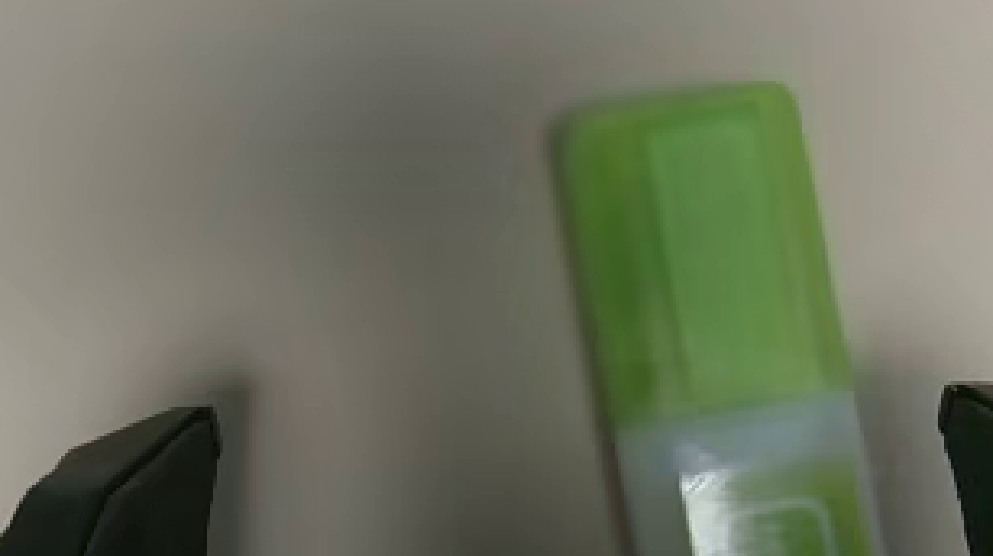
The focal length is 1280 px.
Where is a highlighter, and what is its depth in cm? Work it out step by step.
Position in the image: (752, 554)
Edge pixels: (625, 548), (872, 501)
Size in the image = sqrt((872 - 625)**2 + (548 - 501)**2) = 251 px
Real size ~ 2.7 cm
Depth = focal length * real size / size in the image = 1280 * 2.7 / 251 = 13.8 cm
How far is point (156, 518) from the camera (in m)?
0.107
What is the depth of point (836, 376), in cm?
13.7
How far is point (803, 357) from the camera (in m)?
0.136
